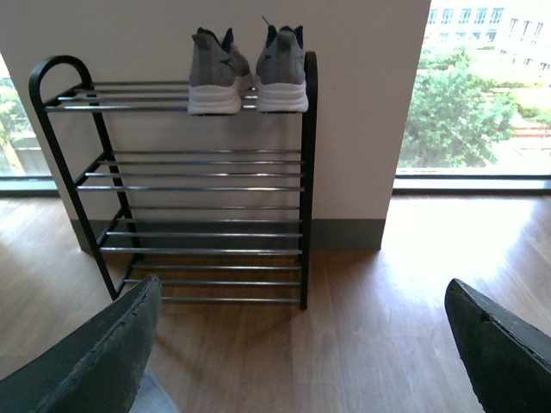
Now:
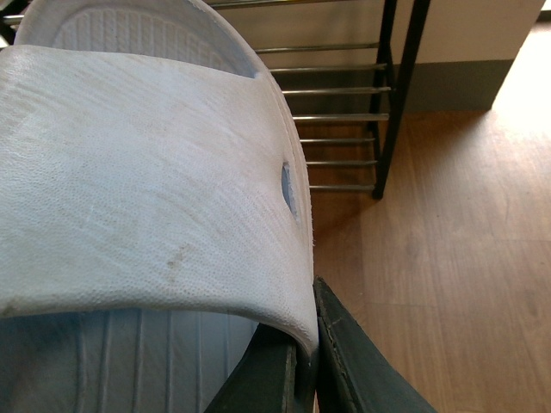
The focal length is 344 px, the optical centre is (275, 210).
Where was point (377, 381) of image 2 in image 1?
on the gripper
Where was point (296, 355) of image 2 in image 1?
on the gripper
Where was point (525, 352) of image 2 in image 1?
out of view
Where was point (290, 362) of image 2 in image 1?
on the gripper
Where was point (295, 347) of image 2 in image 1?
on the gripper
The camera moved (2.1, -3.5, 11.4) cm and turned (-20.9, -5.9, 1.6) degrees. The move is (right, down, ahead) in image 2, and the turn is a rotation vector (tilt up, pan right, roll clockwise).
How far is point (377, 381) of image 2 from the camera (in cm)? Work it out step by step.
Same point in image 1: it moves with the camera, so can't triangulate
Depth ≈ 6.2 cm
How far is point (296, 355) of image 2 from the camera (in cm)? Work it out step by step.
Same point in image 1: it moves with the camera, so can't triangulate
Depth ≈ 6.7 cm
